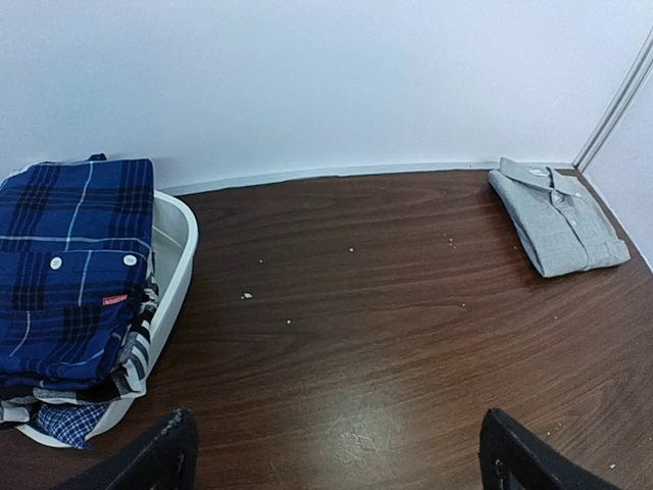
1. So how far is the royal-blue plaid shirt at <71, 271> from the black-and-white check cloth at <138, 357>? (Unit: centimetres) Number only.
12.2
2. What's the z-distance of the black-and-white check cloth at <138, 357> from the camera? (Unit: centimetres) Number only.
21.1
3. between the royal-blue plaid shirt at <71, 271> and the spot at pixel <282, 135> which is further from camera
spot at pixel <282, 135>
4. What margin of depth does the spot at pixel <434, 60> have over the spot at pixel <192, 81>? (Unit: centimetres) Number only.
5.8
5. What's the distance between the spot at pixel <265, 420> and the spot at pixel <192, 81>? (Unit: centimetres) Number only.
38.4
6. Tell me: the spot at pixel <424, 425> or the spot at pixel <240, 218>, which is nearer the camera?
spot at pixel <424, 425>
